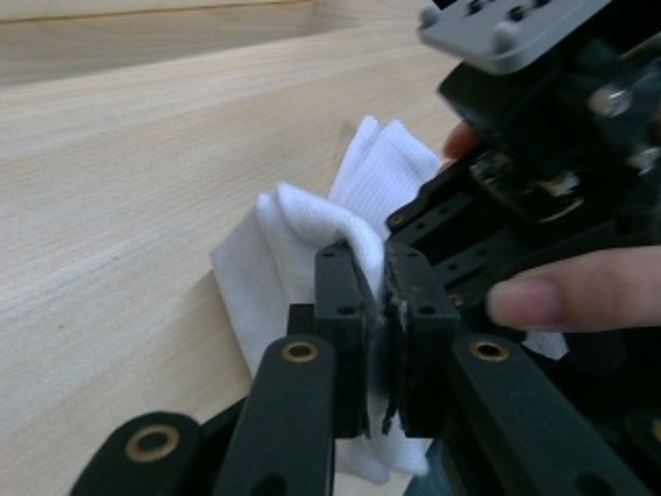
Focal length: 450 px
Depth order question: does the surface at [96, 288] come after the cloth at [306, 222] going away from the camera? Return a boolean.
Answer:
true
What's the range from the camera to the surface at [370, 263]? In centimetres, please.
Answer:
11 centimetres
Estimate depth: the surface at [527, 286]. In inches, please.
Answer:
5 inches
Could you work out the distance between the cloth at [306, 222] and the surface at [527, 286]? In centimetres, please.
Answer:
6 centimetres
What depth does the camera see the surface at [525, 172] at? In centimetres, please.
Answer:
13 centimetres
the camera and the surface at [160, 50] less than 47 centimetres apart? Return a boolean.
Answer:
true
